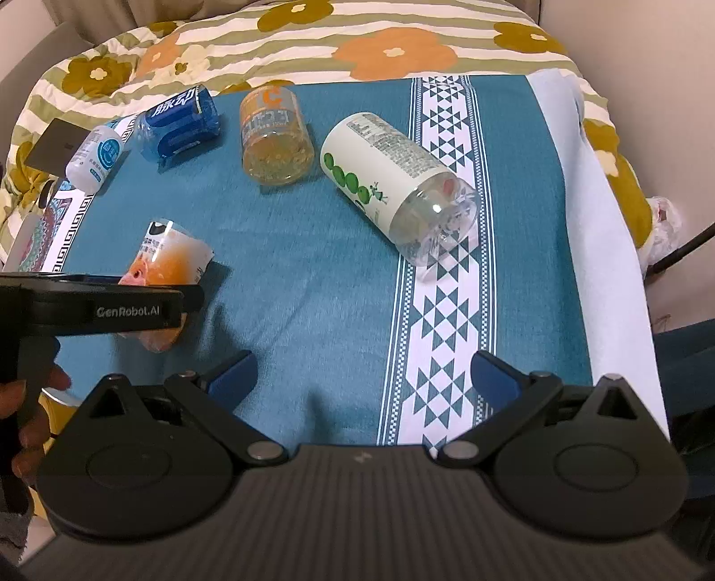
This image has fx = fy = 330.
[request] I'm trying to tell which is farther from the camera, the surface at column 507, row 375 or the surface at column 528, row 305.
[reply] The surface at column 528, row 305.
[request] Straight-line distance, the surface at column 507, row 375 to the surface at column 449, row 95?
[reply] I'd say 0.322 meters.
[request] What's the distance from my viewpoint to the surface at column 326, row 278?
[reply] Around 0.240 meters.
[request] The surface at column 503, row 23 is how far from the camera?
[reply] Maybe 0.651 meters.
